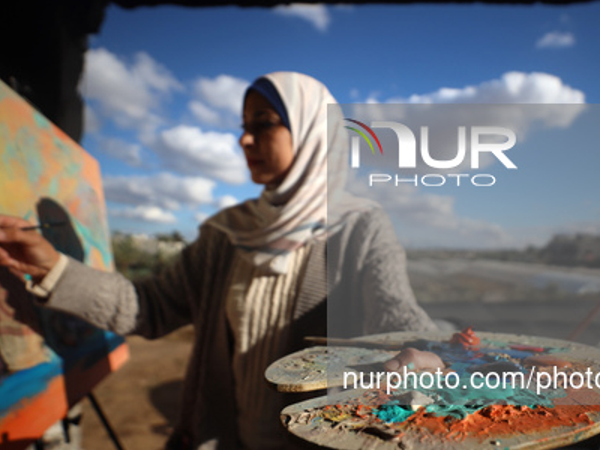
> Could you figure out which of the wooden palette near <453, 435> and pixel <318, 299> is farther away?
pixel <318, 299>
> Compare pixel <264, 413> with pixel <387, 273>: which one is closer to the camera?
pixel <387, 273>
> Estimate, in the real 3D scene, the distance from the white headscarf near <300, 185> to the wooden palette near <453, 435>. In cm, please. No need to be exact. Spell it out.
fifty-two centimetres
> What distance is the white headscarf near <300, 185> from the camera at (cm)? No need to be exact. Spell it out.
eighty-six centimetres
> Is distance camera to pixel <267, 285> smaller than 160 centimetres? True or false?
true
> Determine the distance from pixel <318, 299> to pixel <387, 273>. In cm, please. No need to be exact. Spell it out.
fourteen centimetres
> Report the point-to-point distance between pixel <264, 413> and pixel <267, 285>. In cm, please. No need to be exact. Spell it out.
twenty-four centimetres
